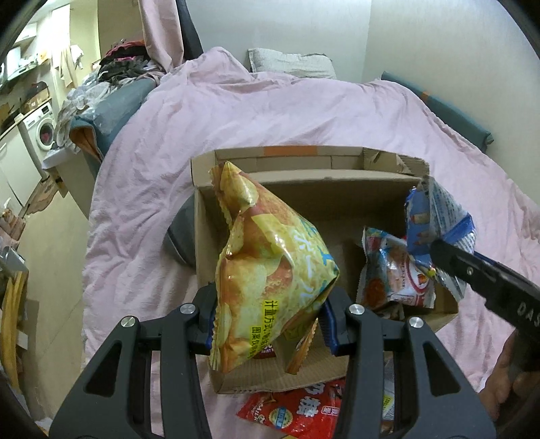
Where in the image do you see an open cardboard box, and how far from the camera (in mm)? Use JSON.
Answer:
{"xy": [303, 192], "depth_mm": 210}

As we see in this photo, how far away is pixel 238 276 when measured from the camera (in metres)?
0.07

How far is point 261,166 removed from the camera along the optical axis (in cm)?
35.1

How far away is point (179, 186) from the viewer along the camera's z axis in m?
0.39

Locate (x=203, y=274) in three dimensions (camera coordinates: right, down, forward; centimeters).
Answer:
(-5.6, 4.7, 16.1)

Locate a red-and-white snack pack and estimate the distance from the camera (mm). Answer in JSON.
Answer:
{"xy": [395, 270], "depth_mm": 219}

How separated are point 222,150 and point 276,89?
25.56 inches

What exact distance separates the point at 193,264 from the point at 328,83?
97.8 cm

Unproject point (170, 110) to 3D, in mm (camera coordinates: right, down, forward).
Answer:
(-262, -275, 445)

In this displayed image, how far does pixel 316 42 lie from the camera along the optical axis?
3.738ft

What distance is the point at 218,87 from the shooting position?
2.292 ft

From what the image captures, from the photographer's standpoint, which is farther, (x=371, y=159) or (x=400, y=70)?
(x=400, y=70)

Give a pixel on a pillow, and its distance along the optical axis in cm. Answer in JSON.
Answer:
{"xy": [290, 64], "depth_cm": 114.2}

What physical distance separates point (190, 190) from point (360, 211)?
30.7 cm

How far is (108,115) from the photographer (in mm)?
293

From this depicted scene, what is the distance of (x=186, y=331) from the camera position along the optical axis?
0.215 ft

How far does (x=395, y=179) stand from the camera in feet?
0.68

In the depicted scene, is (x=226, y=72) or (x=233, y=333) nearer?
(x=233, y=333)

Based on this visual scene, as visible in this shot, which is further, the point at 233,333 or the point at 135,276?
the point at 135,276

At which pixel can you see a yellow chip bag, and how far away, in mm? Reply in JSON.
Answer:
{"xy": [270, 266], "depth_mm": 76}

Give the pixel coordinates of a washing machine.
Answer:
[40,128]

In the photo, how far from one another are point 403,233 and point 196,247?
28.5 centimetres
